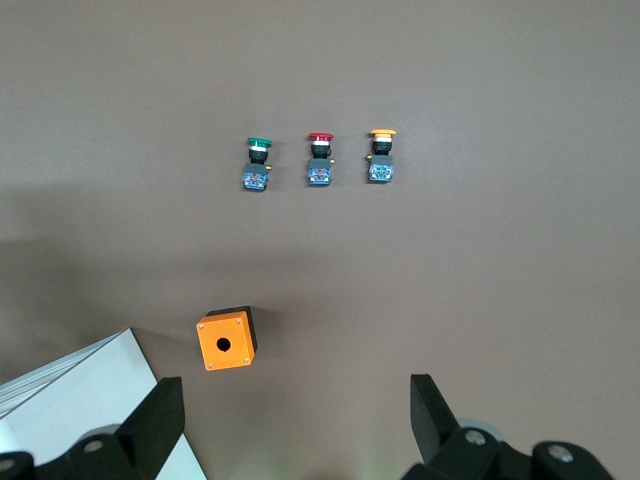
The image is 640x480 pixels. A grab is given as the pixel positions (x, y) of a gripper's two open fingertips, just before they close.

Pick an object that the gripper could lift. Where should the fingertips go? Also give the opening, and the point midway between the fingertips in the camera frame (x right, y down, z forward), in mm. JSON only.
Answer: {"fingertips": [[241, 161], [277, 167]], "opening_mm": 57, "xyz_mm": [-98, -120, 607]}

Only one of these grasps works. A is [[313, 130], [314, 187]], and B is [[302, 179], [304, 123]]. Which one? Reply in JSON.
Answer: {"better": "A", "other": "slips"}

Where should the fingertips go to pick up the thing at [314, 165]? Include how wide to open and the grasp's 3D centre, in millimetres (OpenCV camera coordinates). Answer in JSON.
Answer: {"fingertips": [[303, 158], [339, 160]], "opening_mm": 57, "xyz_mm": [-1, -128, 605]}

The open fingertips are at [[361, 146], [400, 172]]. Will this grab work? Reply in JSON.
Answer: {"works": true}

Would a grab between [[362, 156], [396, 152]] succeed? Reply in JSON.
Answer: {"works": true}

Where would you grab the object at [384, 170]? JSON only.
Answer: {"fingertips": [[363, 155], [397, 157]]}

